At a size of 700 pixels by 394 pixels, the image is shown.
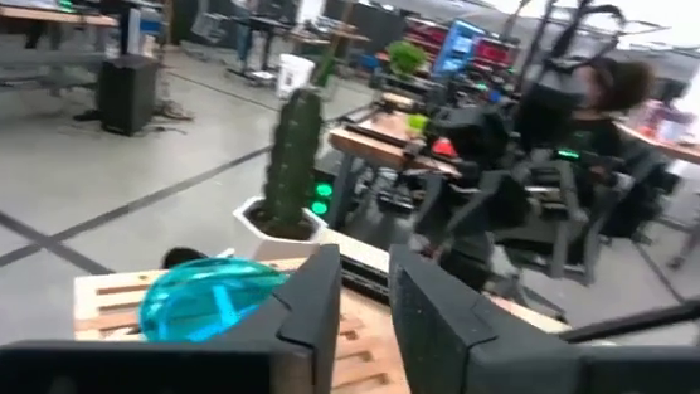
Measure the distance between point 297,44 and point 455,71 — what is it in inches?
113.45

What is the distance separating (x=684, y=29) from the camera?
12.361 feet

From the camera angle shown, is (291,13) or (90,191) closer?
(90,191)

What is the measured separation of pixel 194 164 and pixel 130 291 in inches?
109.67

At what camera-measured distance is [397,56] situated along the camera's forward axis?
217.1 centimetres

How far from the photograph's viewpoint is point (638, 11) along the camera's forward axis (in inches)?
152.82

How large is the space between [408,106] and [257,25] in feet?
11.747

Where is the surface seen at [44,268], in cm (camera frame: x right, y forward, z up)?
(-131.2, 168.1, -30.9)

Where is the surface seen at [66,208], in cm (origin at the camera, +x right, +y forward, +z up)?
(-151.9, 209.6, -6.1)

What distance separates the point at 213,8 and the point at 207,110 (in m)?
1.720

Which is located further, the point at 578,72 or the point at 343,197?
the point at 343,197

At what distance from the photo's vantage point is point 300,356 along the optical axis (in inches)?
1.51

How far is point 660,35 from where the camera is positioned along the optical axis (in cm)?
387.1

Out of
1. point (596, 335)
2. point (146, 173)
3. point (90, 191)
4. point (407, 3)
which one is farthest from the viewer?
point (407, 3)

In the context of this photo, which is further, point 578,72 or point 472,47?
point 472,47

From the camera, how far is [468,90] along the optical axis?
88.13 inches

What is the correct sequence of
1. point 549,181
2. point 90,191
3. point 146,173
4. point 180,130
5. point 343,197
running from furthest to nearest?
point 180,130, point 146,173, point 90,191, point 343,197, point 549,181

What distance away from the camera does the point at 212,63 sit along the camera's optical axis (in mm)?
5719

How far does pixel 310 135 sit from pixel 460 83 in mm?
1941

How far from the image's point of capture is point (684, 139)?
3303 millimetres

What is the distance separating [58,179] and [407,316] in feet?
9.317

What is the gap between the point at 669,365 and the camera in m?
0.037

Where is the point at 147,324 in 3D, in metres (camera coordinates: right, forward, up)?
(-0.166, 0.327, -0.104)
